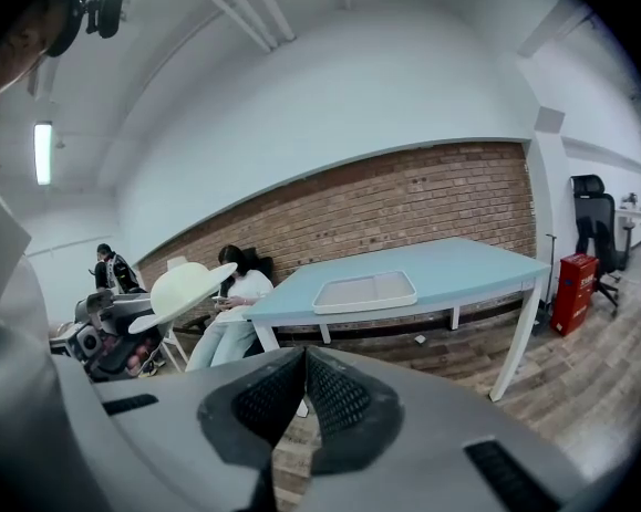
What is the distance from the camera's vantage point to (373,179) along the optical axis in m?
1.15

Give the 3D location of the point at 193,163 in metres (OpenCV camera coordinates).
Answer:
(-1.249, -0.952, 1.290)

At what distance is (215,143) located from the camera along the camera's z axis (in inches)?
47.32

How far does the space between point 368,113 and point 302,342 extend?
1985 mm

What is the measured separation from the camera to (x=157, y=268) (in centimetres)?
200.0

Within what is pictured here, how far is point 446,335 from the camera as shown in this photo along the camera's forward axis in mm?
1102

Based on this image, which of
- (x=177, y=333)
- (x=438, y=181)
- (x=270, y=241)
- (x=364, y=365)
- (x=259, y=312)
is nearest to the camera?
(x=364, y=365)

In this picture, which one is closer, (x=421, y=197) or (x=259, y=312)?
(x=259, y=312)

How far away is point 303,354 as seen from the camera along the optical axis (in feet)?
0.31

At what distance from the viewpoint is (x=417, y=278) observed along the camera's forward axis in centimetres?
58.6

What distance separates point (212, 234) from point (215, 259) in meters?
0.27

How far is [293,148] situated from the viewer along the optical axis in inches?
43.19

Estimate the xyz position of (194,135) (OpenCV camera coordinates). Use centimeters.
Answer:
(-124.8, -125.2, 122.5)

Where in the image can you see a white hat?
(183, 290)

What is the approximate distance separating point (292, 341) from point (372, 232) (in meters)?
1.28

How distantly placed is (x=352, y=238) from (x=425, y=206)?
1.943 ft

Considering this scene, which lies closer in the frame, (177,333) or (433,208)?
(433,208)

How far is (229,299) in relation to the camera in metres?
1.03
